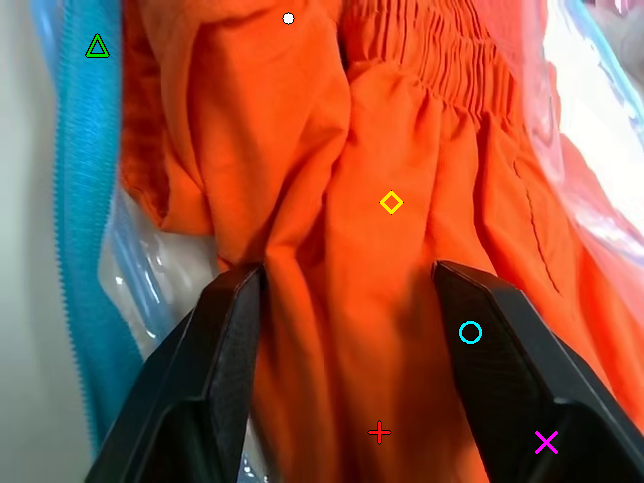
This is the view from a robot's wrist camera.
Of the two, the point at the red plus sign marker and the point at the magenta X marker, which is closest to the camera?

The point at the magenta X marker.

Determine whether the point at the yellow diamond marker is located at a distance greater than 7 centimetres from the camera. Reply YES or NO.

YES.

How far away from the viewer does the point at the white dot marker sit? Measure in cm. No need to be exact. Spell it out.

Nine centimetres.

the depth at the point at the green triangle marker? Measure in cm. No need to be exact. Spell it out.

Nine centimetres.

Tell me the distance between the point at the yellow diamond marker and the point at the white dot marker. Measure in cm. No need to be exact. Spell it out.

Five centimetres.

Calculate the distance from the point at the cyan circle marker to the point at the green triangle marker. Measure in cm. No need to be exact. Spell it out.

Ten centimetres.

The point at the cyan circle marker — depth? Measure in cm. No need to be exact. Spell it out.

Eight centimetres.

